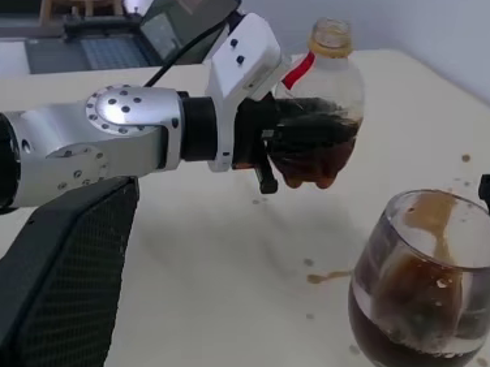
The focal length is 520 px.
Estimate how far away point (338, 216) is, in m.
0.505
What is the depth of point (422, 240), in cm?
24.8
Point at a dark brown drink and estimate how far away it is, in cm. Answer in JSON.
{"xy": [413, 366], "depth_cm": 23.8}
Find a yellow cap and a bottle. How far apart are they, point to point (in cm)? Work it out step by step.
Yellow cap: at (330, 40), depth ≈ 37.3 cm
Bottle: at (318, 95), depth ≈ 38.2 cm
Difference across the image ≈ 4.0 cm
Depth difference = 38.2 − 37.3 = 0.9 cm
Total distance = √(difference across the image² + depth difference²) = √(4.0² + 0.9²) = 4.1 cm
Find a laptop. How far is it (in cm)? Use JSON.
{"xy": [190, 4], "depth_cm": 102.6}
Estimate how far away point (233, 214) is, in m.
0.485
